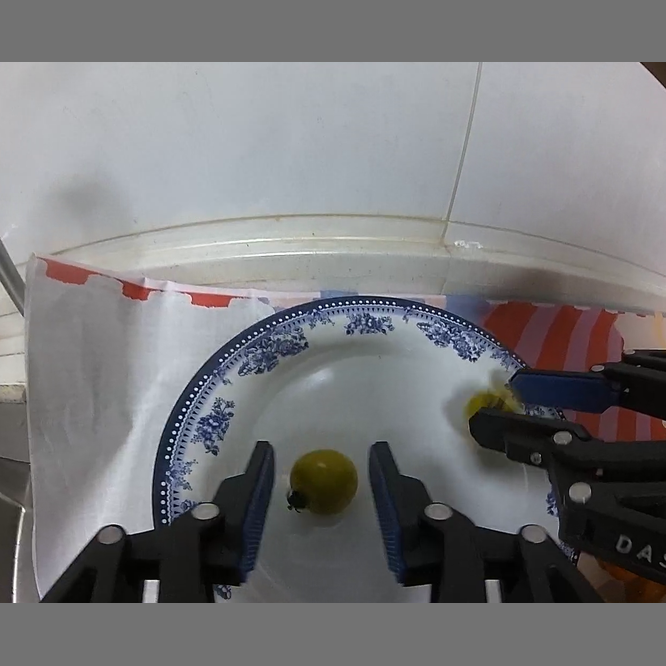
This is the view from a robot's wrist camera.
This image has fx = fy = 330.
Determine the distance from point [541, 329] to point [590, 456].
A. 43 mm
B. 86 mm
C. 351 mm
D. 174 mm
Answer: D.
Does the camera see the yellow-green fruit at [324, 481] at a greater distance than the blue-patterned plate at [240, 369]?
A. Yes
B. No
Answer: B.
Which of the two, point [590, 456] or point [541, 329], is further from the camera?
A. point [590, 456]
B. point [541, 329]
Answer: B.
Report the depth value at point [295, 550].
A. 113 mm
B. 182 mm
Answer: A.
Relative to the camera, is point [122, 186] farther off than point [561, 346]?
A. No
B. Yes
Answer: A.
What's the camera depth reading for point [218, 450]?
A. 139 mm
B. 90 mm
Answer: A.
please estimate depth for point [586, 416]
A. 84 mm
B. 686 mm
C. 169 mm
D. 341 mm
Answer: C.
